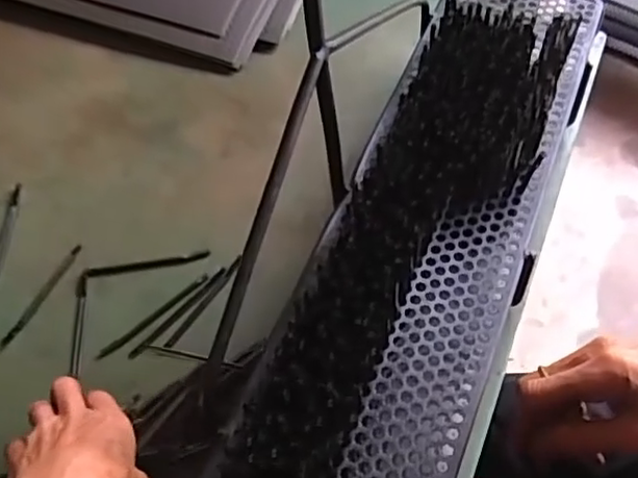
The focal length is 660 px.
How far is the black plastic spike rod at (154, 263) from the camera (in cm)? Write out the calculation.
Edge pixels: (82, 275), (210, 255)
True span ≈ 11.1 cm
Span in pixels = √((210 - 82)² + (275 - 255)²) = 130 px
Distance = focal length · true span / span in pixels = 660 · 11.1 / 130 = 56.4 cm
